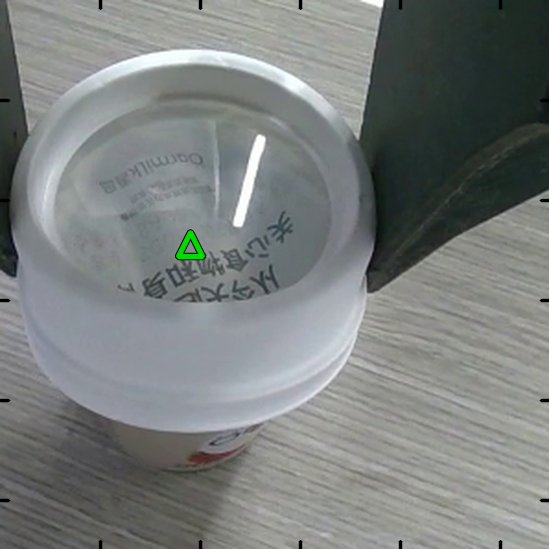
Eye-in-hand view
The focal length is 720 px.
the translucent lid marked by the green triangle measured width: 0.06m
